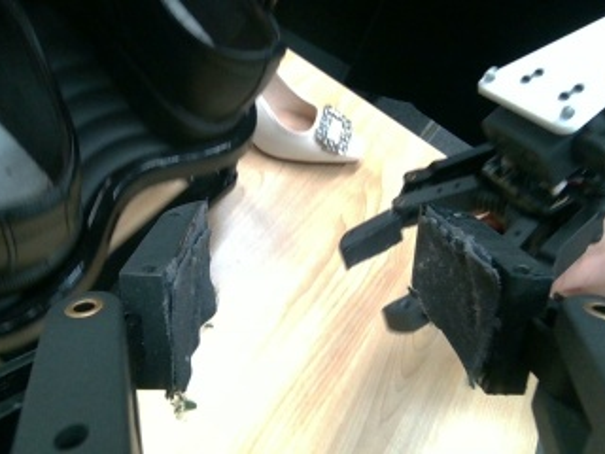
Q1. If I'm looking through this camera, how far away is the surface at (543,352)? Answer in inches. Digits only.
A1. 2.9

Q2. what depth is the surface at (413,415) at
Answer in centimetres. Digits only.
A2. 34.7

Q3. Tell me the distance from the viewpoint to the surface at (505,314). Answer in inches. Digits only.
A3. 3.0

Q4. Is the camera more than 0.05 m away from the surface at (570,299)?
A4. Yes.

